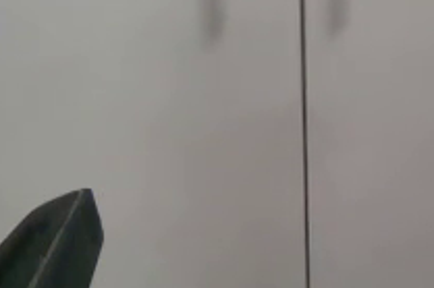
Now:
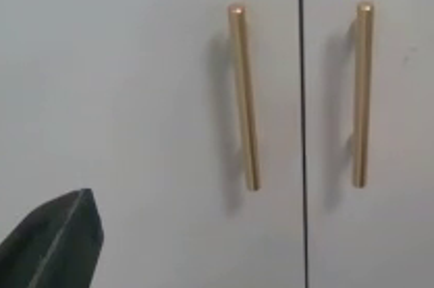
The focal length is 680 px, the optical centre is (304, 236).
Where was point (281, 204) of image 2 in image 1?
[273, 24]
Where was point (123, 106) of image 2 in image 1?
out of view
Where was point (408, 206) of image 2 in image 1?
[429, 31]
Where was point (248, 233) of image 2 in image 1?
[233, 67]
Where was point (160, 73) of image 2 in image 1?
out of view
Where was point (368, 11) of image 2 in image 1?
out of view
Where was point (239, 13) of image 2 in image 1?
out of view
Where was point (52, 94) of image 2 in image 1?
out of view
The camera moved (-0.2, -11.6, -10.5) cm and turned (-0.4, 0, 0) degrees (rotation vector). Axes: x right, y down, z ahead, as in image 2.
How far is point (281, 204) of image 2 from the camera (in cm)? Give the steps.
In image 1: (273, 24)
Lens distortion: small
Without the rotation = (273, 24) rotated by (0.4, 0, 0) degrees = (273, 19)
Parallax in y = 19 - 204 = -185 px
Pixels from centre = 19 - 236 = -217 px
Depth = (focal length * move down - pixels from centre * move ahead) / parallax = (680 * (-11.6) - (-217) * (-10.5)) / (-185) = (-7888 - 2278.5) / (-185) = -10166.5 / (-185) = 55.0 cm
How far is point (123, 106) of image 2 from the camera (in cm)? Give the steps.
In image 1: out of view, so can't triangulate
Depth ~ 47.0 cm
